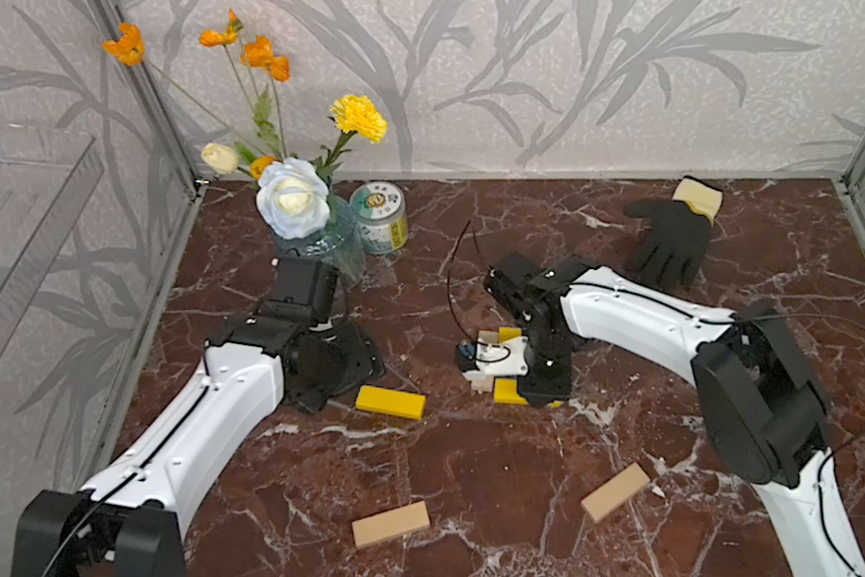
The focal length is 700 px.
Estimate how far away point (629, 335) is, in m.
0.661
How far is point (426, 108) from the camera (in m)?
1.171
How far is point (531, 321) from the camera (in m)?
0.751
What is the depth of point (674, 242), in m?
1.132
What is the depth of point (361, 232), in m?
1.091
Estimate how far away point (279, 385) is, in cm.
60.1
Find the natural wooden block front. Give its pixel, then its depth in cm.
(412, 517), 85.8 cm
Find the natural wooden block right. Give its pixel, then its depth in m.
(604, 500), 0.875 m
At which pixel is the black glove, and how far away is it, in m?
(672, 236), 1.157 m
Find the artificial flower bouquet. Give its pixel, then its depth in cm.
(294, 201), 75.6 cm
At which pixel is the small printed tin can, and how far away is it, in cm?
(379, 209), 107.6 cm
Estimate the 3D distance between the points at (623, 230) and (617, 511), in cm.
46.5
